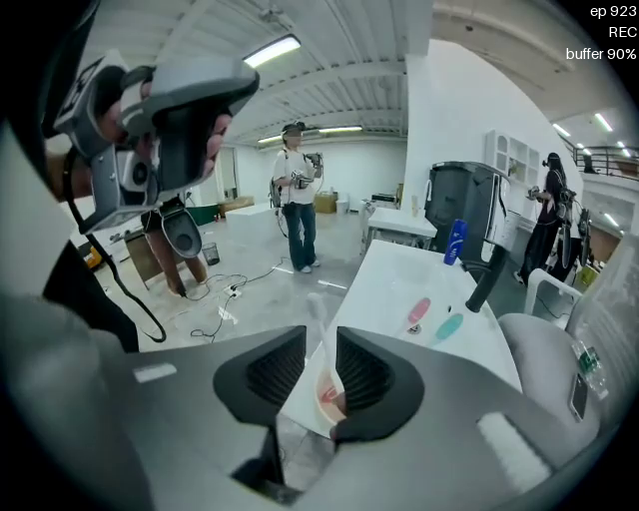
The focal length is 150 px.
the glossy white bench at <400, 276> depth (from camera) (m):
0.46
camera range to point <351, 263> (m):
2.04
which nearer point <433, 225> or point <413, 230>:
point <413, 230>
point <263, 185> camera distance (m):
5.97
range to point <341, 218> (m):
4.21
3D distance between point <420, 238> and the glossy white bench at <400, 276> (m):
0.72
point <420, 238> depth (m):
0.98
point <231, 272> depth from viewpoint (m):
1.80
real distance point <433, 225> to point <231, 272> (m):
2.39
